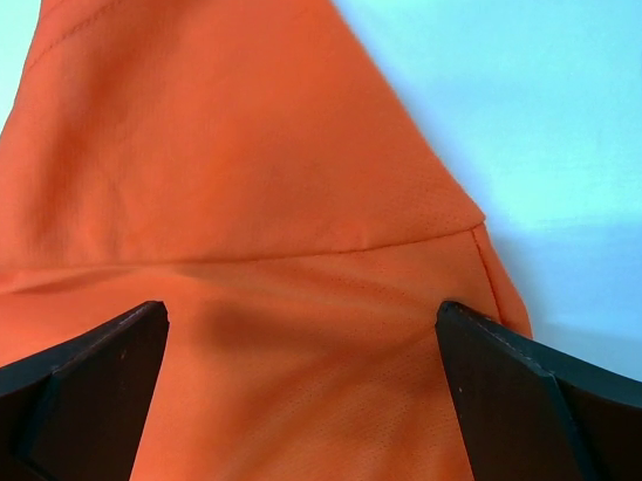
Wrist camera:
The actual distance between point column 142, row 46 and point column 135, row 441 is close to 12.7 centimetres.
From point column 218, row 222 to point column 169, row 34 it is 6.7 centimetres.
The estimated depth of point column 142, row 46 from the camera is 15.6 centimetres.
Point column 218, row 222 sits 15.3 centimetres from the camera.
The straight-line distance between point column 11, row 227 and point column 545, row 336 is 18.7 centimetres.
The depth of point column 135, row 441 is 11.9 centimetres.
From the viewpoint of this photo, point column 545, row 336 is 14.7 centimetres away.
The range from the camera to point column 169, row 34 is 15.6 centimetres.
